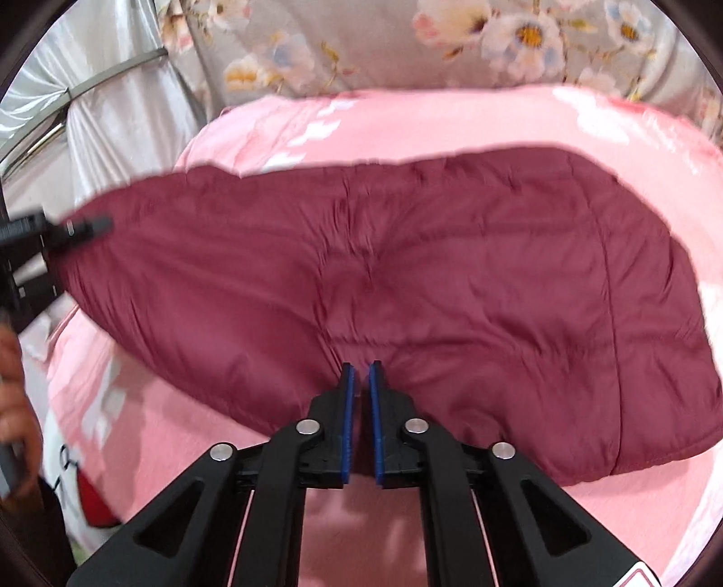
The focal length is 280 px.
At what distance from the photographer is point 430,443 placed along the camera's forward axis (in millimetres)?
68

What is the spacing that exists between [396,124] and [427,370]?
0.465 metres

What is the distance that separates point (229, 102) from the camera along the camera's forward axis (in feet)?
2.047

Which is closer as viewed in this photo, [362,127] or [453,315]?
[453,315]

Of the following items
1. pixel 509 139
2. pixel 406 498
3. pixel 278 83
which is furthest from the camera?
pixel 278 83

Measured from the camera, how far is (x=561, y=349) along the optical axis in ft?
0.365

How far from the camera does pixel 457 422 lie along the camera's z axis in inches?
4.02

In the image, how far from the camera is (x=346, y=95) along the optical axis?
597 mm

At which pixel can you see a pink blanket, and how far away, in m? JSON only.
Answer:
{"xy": [407, 118], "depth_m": 0.430}

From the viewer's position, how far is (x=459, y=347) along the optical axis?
0.399ft

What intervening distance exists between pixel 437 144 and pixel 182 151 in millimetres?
714

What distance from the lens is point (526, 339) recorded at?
0.385 feet

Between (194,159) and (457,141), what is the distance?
634mm

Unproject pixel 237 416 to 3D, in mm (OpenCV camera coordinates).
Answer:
(-66, 59, 128)

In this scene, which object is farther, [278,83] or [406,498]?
[278,83]

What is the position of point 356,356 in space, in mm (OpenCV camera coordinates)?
(-3, 25, 130)

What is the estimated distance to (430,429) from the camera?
7.3cm

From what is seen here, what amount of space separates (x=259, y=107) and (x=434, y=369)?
31.34 inches
